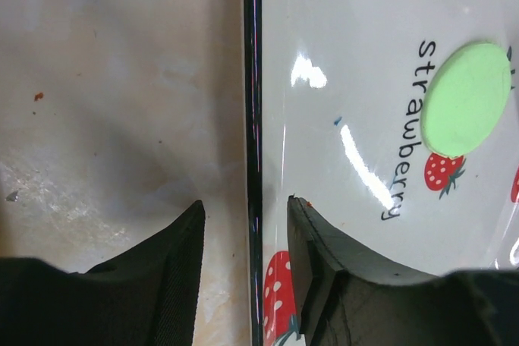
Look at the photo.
### In the camera view, which side of the thin green oval wrapper, right or left, faces away from the gripper?
[A] left
[B] right
B

### If this photo were printed on thin paper, held up to a light and viewed from the back, on which side would the thin green oval wrapper be: left or right?
[A] left
[B] right
A

### Would the white glossy strawberry-print tray at (447, 213) be on the right or left hand side of a person facing the camera head-on?
[A] right
[B] left
B

